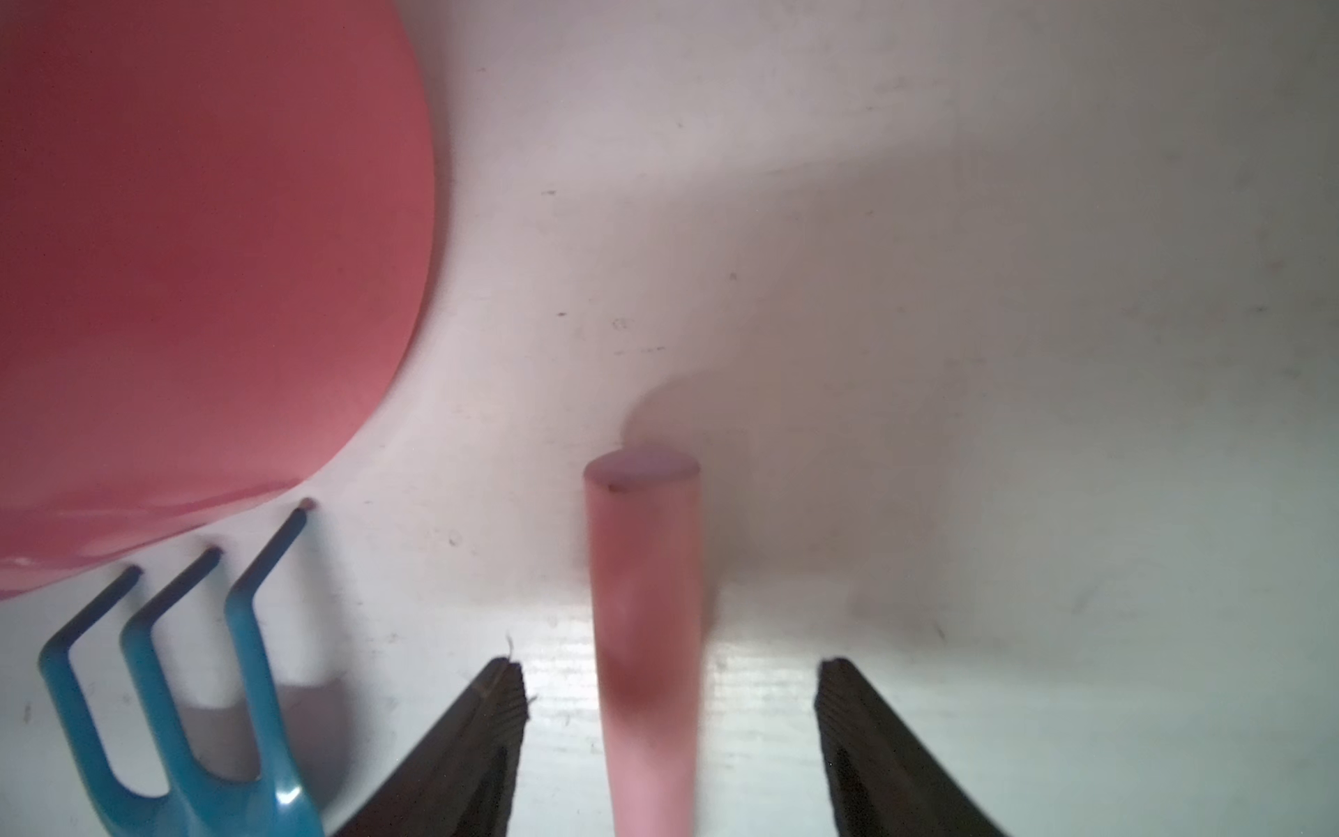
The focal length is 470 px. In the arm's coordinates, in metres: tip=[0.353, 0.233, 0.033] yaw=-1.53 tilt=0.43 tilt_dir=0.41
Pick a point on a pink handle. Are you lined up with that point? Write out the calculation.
Pink handle: at (644, 579)
Where the gripper would land: (675, 679)
Error right in the picture ≈ -0.006 m
Error up in the picture ≈ 0.020 m
Picture right, in the arm's axes = (cos(yaw), sin(yaw)) = (cos(-1.53), sin(-1.53)) = (0.041, -0.999)
Picture up, in the arm's axes = (-sin(yaw), cos(yaw)) = (0.999, 0.041)
Move = error right × picture right + error up × picture up = -0.006 × (0.041, -0.999) + 0.020 × (0.999, 0.041) = (0.020, 0.007) m
Target = tip + move = (0.353, 0.233) + (0.020, 0.007) = (0.373, 0.240) m
Distance to move = √(0.020² + 0.007²) = 0.021 m
Lined up (within 0.02 m)? 0.021 ≥ 0.02, so no
